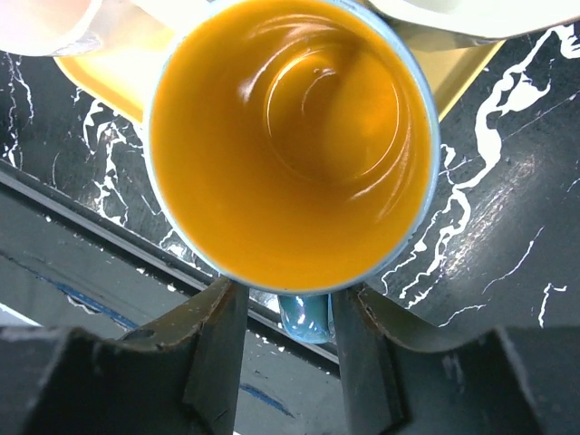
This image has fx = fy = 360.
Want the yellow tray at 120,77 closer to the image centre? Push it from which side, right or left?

left

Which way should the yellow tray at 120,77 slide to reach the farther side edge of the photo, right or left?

right

